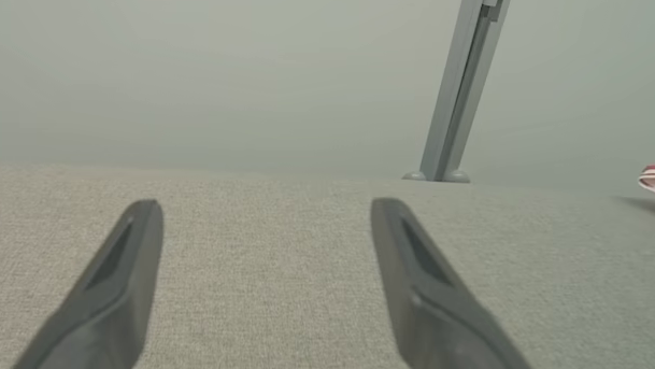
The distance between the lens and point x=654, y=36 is 77.0 cm.
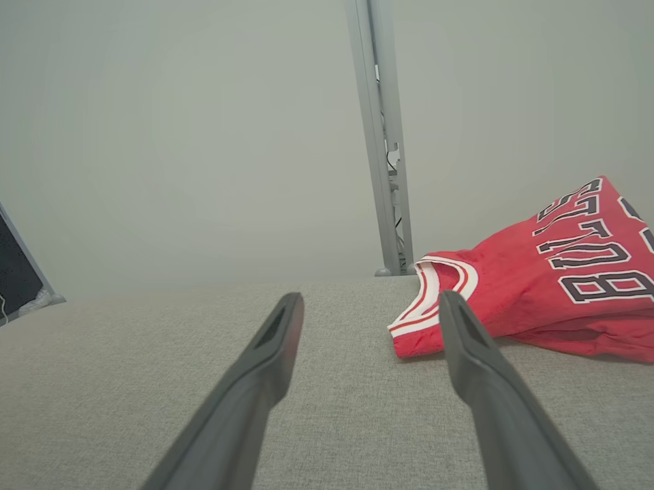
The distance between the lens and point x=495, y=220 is 64.8 cm.
